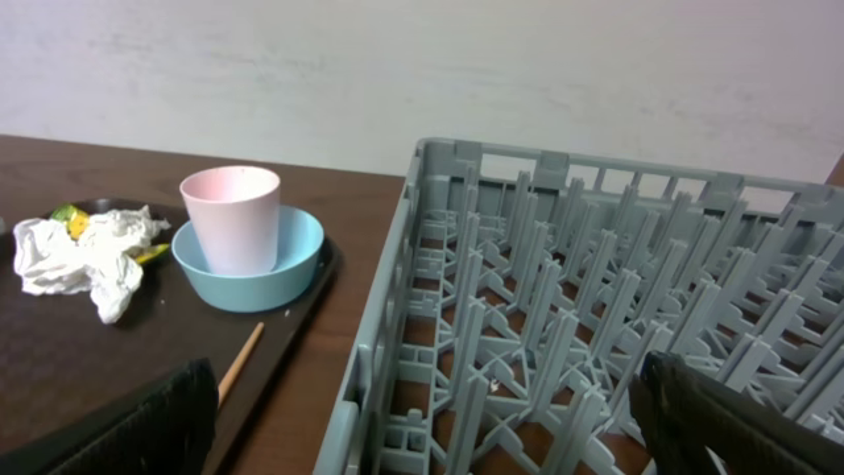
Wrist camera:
Tool tip moves 70mm along its heading. Still short of the stick seen at x=241, y=358 afterwards? Write 1 for yes and 0 for no.
1
Tool tip moves 70mm along its heading. Still short of the tray seen at x=77, y=362 afterwards? Write 1 for yes and 0 for no.
1
Tool tip moves 510mm along its heading. Still short of the cup seen at x=239, y=217 afterwards? Write 1 for yes and 0 for no.
0
Tool tip moves 100mm along its heading. Still short of the big square grey plastic crate seen at x=493, y=277 afterwards? Write 1 for yes and 0 for no.
1
